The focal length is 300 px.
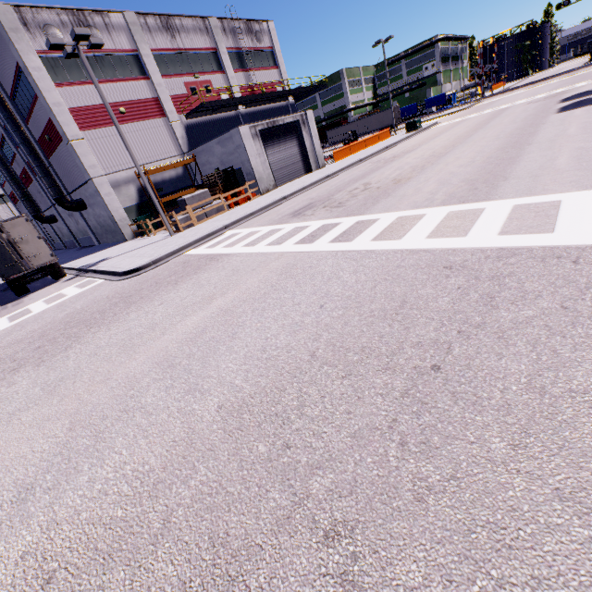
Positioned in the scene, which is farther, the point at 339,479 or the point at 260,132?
the point at 260,132

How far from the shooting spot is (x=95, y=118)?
70.7ft

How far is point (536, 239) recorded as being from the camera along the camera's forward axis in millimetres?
5289

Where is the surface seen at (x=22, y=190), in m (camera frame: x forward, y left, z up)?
(32.56, 30.07, 11.65)

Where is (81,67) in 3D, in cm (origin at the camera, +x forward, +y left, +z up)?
(2083, 1507, 1611)

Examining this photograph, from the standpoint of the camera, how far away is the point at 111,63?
22.1m

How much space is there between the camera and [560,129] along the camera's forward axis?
41.5 feet

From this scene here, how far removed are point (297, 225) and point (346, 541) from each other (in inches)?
422

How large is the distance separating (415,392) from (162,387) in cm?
383

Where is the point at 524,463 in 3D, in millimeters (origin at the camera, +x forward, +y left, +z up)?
(2338, -1801, -1326)

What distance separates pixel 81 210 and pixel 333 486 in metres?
31.4

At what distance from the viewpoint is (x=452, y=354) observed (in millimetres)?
3535

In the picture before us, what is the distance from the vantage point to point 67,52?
14.5 metres

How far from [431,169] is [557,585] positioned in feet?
47.7

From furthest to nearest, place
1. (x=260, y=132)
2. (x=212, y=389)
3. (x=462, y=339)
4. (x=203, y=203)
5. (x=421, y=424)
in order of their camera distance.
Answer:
(x=260, y=132), (x=203, y=203), (x=212, y=389), (x=462, y=339), (x=421, y=424)

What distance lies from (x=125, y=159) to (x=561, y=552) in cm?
2883

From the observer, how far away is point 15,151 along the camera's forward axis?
30.3 meters

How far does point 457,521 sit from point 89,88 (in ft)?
97.6

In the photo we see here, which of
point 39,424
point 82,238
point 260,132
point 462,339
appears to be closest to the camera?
point 462,339

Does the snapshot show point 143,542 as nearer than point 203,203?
Yes

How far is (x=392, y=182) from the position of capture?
531 inches

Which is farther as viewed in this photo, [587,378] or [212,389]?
[212,389]

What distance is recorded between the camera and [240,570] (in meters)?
2.29
